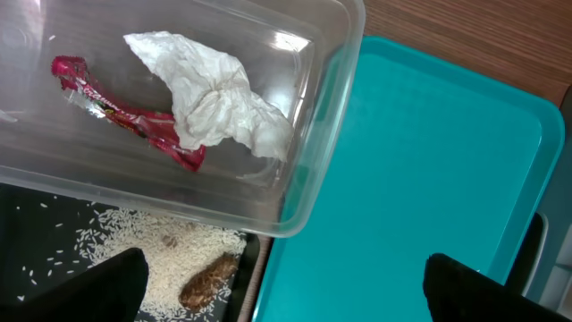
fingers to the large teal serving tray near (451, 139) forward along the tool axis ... 247 millimeters
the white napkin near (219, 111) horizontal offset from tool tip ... 61 millimeters to the left
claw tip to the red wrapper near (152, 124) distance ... 209 millimeters
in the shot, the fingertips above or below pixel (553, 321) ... above
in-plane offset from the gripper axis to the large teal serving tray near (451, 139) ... 195 millimeters to the right / 53 millimeters down
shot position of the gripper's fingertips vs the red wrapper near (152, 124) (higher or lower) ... lower
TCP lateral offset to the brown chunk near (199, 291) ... 91 millimeters to the left
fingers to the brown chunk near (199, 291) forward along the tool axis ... 141 millimeters
